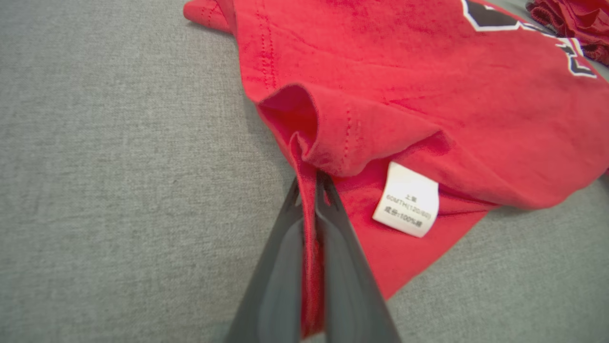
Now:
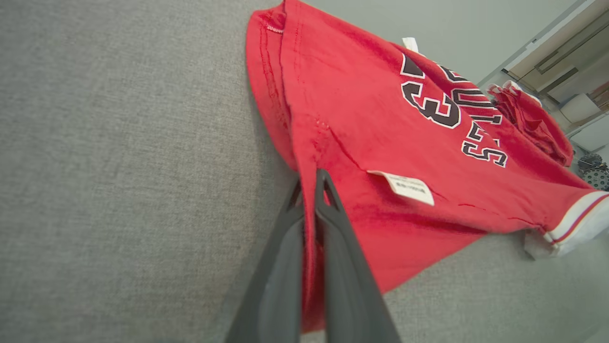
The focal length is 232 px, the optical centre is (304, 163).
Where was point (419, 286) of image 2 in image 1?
[459, 263]
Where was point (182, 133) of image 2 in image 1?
[106, 141]
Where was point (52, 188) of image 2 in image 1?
out of view
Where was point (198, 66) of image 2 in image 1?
[122, 58]
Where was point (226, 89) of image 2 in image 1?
[157, 75]
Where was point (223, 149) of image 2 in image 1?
[160, 148]
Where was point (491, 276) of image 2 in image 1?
[562, 227]
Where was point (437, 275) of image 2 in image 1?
[484, 244]
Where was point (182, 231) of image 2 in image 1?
[120, 260]
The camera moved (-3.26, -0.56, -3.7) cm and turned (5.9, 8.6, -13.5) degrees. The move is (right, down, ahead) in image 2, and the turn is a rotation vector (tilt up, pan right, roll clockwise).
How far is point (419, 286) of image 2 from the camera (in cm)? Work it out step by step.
Same point in image 1: (459, 263)
Lens distortion: small
With the camera's turn undone = (459, 263) rotated by (-5.9, -8.6, 13.5) degrees = (391, 313)
Parallax in x = 391 - 419 = -28 px
Pixels from centre = 391 - 304 = 87 px
Depth = (focal length * move right - pixels from centre * move ahead) / parallax = (232 * (-3.26) - 87 * (-3.7)) / (-28) = (-756.32 - (-321.9)) / (-28) = -434.42 / (-28) = 15.5 cm
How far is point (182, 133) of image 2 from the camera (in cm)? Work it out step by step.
Same point in image 1: (106, 141)
Lens distortion: small
With the camera's turn undone = (106, 141) rotated by (-5.9, -8.6, 13.5) degrees = (51, 107)
Parallax in x = 51 - 182 = -131 px
Pixels from centre = 51 - 304 = -253 px
Depth = (focal length * move right - pixels from centre * move ahead) / parallax = (232 * (-3.26) - (-253) * (-3.7)) / (-131) = (-756.32 - 936.1) / (-131) = -1692.42 / (-131) = 12.9 cm
